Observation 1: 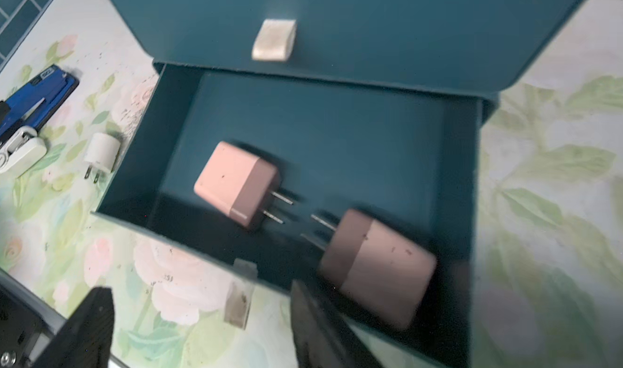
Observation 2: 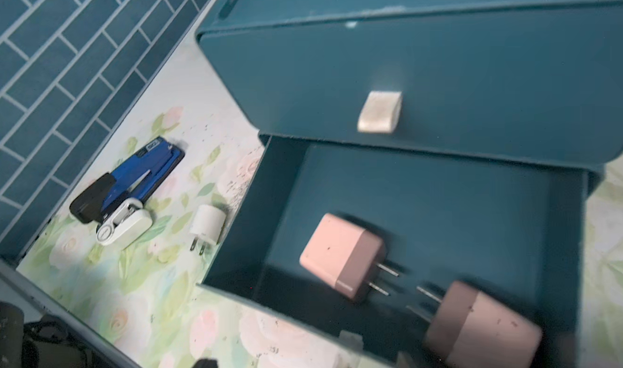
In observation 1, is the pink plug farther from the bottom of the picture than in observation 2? Yes
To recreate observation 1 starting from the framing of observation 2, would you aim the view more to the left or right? Right
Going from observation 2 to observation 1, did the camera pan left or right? Right
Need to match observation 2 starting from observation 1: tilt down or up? Up
